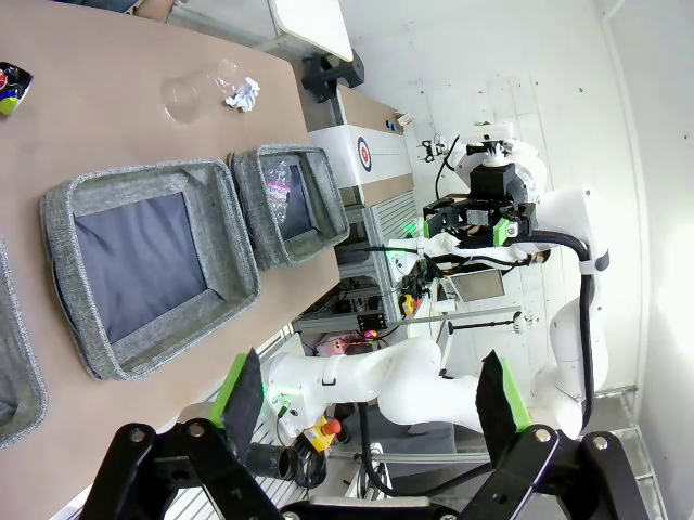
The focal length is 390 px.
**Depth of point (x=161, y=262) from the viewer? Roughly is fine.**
504 mm

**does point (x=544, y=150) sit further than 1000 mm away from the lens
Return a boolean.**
true

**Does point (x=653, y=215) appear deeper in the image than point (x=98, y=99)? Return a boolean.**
true

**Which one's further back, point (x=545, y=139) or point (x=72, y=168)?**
point (x=545, y=139)

